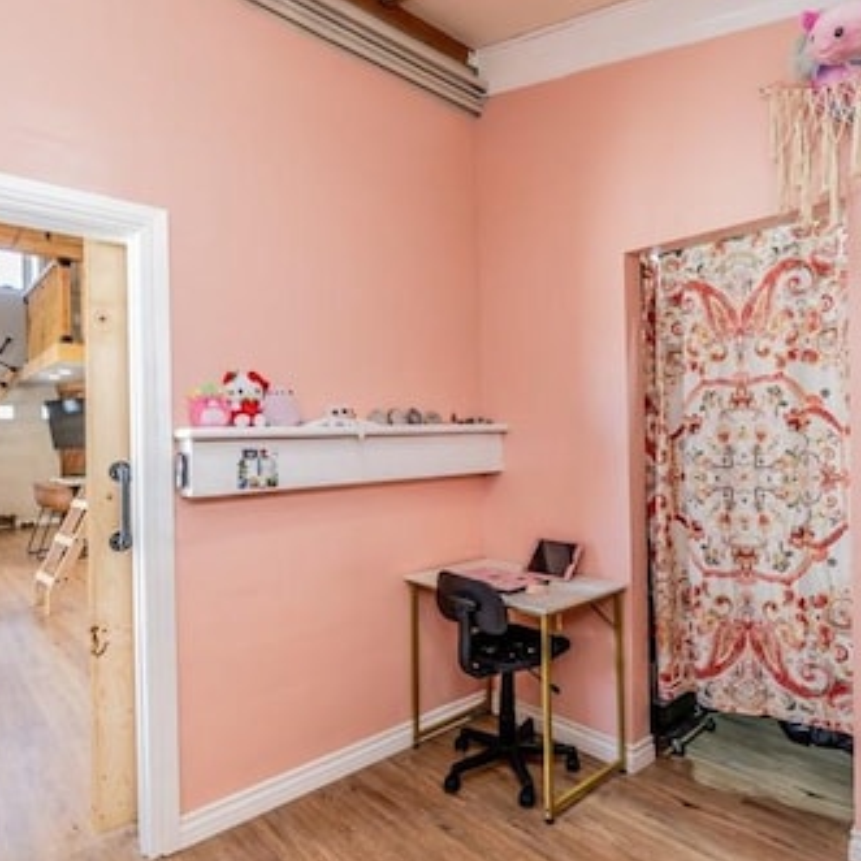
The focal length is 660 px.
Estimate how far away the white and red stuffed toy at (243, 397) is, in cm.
233.6
